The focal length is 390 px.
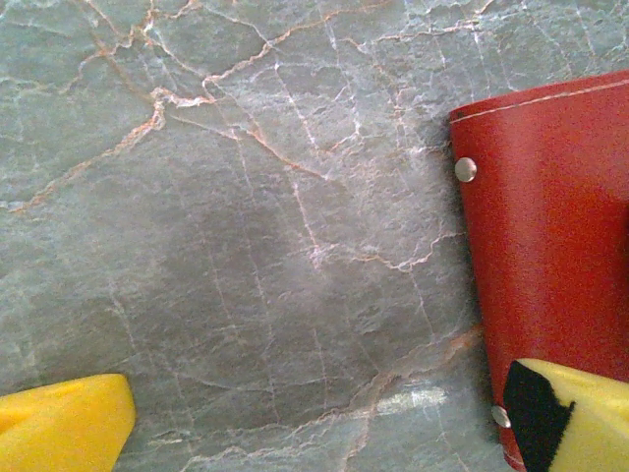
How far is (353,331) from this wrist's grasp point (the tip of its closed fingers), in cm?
1.9

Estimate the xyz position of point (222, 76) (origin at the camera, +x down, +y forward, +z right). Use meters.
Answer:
(-0.039, 0.094, -0.021)

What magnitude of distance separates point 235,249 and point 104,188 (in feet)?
0.110

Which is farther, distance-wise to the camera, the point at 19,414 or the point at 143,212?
the point at 143,212

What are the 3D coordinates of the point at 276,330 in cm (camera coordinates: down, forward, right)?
(2.5, 10.2, -0.9)

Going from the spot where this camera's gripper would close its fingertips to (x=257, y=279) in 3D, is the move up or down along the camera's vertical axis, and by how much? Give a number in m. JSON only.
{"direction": "up", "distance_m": 0.024}

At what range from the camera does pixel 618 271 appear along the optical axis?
95 millimetres

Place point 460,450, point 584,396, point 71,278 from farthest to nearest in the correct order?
point 460,450 → point 71,278 → point 584,396

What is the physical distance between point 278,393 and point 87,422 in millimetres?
45

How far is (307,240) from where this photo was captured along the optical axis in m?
0.102

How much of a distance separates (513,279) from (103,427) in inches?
3.99

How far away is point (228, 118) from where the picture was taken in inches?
3.74

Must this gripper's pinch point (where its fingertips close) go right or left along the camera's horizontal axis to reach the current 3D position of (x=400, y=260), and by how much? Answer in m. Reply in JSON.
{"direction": "right", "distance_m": 0.024}

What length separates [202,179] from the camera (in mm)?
95

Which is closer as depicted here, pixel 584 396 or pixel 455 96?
pixel 584 396

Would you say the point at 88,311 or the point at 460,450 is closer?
the point at 88,311

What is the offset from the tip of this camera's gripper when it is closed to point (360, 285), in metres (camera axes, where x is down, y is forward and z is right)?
(-0.021, 0.013, 0.013)

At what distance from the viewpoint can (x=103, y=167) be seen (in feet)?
0.294

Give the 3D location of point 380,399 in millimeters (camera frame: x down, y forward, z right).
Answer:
(47, 110, 20)

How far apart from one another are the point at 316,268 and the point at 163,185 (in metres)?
0.044

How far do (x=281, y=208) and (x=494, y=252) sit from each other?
0.054m

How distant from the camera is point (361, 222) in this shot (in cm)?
10.5

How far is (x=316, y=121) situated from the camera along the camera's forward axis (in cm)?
10.0

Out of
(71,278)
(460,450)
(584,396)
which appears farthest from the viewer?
(460,450)

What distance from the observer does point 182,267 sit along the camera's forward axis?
95mm

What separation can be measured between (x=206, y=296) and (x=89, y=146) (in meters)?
0.045

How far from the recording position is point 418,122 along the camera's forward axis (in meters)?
0.106
